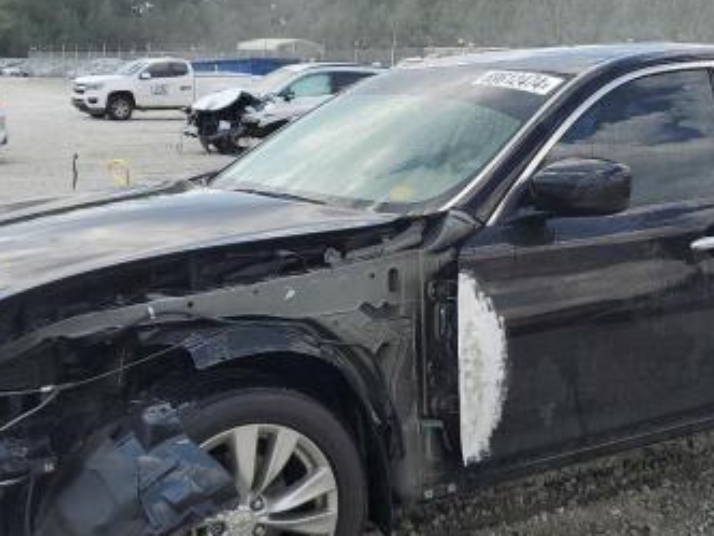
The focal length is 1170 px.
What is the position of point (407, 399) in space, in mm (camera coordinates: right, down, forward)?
(153, 398, 3525)

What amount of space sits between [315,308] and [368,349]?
0.71 ft

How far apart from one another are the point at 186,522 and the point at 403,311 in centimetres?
95

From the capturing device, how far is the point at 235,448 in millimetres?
3203

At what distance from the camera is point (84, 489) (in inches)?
119

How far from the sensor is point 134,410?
3129mm

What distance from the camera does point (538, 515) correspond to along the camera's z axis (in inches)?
168

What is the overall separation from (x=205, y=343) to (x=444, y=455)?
0.88 m

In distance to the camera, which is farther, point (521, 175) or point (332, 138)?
point (332, 138)

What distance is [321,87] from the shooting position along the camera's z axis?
20714 millimetres

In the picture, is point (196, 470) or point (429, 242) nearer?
point (196, 470)

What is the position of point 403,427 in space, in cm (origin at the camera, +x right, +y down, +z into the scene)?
(14, 48, 352)

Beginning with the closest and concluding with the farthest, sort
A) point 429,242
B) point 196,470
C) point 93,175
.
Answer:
point 196,470
point 429,242
point 93,175

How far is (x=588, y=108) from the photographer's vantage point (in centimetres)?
398

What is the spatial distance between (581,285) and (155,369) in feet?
4.65

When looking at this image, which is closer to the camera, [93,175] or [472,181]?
[472,181]

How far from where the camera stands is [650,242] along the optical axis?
395cm

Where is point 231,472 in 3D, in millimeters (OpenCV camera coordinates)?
(-346, 562, 3204)

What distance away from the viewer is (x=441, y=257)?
3565mm

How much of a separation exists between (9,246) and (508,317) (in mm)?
1508

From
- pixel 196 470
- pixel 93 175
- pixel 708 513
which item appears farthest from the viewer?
pixel 93 175

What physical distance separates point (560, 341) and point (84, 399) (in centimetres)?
151

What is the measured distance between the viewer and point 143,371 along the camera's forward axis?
3.21 m
